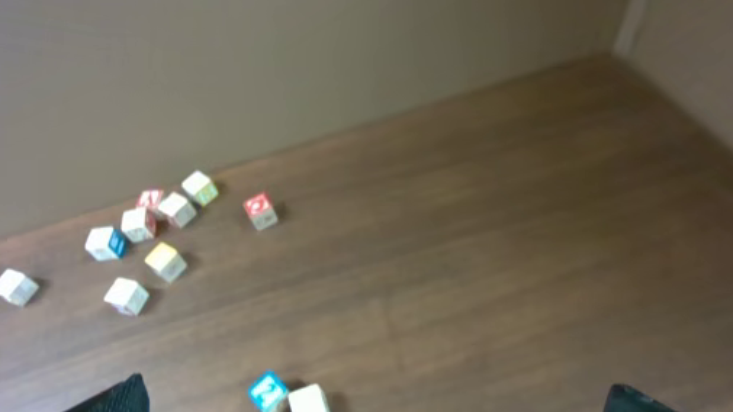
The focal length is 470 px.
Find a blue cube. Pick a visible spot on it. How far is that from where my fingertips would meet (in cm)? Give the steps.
Where the fingertips would meet: at (372, 407), depth ≈ 9.5 cm
Blue cube: at (267, 389), depth ≈ 44.8 cm
Ahead = object depth − fingertip depth = 44.8 − 9.5 = 35.3 cm
Right of the fingertips ≈ -10.1 cm
Down from the fingertips ≈ 11.3 cm
Distance = √(ahead² + right² + down²) = √(35.3² + (-10.1)² + 11.3²) = 38.4 cm
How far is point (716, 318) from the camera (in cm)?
46.4
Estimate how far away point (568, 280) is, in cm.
51.0
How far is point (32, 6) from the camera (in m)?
0.47
